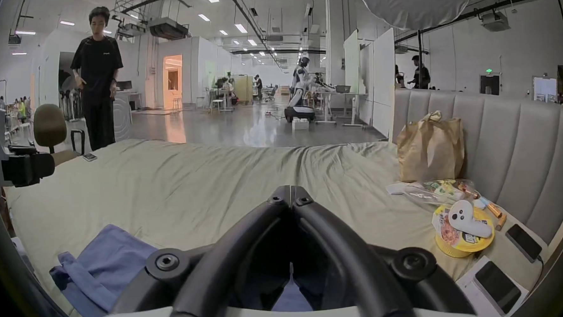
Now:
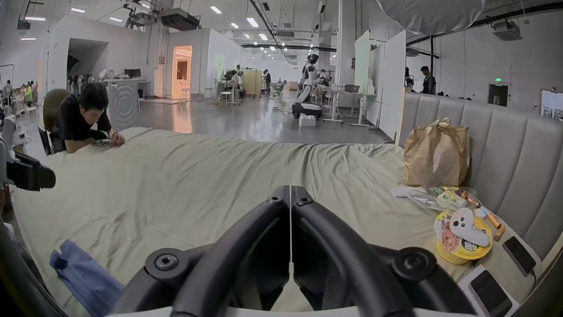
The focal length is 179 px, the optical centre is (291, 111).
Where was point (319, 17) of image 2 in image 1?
[307, 20]
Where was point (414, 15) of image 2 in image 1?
[400, 11]
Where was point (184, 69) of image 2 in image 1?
[175, 79]
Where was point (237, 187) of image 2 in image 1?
[230, 193]
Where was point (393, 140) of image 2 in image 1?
[386, 138]
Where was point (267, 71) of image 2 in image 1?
[258, 77]
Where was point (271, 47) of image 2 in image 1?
[261, 53]
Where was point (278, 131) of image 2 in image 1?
[272, 136]
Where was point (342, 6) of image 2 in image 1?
[329, 8]
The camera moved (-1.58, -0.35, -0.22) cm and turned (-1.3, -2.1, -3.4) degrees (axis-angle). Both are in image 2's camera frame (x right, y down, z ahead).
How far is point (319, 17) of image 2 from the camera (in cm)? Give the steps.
Match in image 1: (307, 20)
Lens distortion: too large to triangulate
Depth by eye ≈ 681.2 cm
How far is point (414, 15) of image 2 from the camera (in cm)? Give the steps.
Match in image 1: (400, 11)
Lens distortion: too large to triangulate
Depth by eye ≈ 89.0 cm
